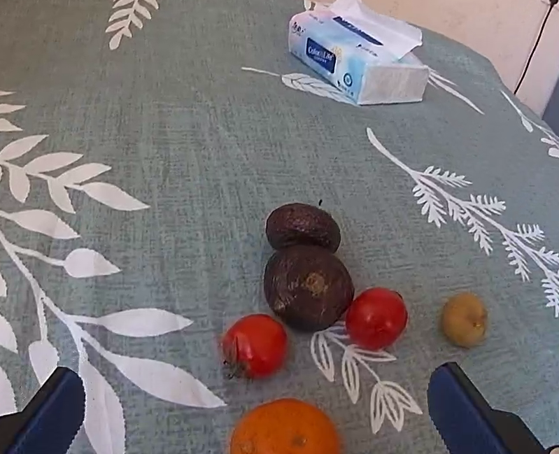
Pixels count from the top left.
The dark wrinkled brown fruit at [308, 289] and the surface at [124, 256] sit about 3.7in from each other.
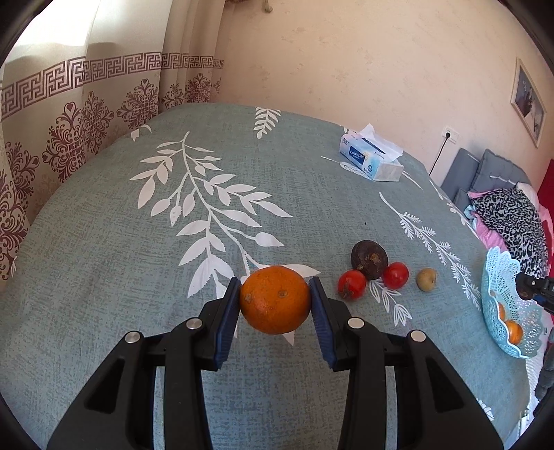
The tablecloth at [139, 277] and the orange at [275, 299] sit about 5.0in from each other.
